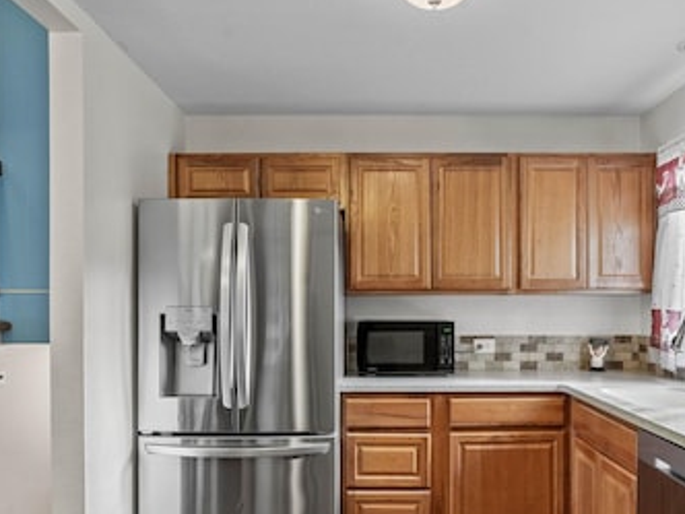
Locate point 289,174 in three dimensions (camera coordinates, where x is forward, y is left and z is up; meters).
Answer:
(3.84, 0.28, 0.44)

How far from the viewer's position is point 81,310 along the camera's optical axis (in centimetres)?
272

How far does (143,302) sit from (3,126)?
1060 millimetres

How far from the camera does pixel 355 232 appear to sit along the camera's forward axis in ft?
12.3

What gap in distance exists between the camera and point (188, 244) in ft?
10.6

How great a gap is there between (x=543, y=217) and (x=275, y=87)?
1.59 m

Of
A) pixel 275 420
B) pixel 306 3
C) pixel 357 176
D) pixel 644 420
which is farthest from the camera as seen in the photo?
pixel 357 176

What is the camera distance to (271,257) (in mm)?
3215

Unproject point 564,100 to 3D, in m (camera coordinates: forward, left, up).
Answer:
(3.75, -1.22, 0.85)

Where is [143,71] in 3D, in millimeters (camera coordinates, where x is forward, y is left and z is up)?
(3478, 954, 888)

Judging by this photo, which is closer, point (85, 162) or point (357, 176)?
point (85, 162)

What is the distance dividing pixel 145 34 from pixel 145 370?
57.6 inches

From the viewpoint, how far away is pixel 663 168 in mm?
3562

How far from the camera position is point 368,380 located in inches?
135

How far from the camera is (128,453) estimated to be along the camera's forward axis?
10.3ft

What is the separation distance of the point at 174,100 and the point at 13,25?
83 centimetres

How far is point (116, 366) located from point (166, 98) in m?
1.56

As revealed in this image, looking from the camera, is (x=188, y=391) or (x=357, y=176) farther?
(x=357, y=176)

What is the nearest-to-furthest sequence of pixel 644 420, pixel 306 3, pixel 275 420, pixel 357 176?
pixel 644 420 → pixel 306 3 → pixel 275 420 → pixel 357 176

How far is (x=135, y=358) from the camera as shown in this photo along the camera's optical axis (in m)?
3.24

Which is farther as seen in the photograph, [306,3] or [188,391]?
[188,391]

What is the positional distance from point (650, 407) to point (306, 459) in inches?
61.3

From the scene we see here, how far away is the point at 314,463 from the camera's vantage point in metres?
3.16
